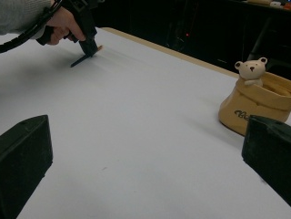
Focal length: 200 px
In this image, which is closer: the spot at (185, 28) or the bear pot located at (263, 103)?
The bear pot located at (263, 103) is closest.
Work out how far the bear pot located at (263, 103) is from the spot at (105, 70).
Estimated: 29 centimetres.
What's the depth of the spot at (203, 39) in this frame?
Roughly 210 centimetres.
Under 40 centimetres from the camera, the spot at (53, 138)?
yep
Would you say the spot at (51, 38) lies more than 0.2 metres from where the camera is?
yep
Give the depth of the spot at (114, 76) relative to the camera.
Estimated at 40 centimetres.
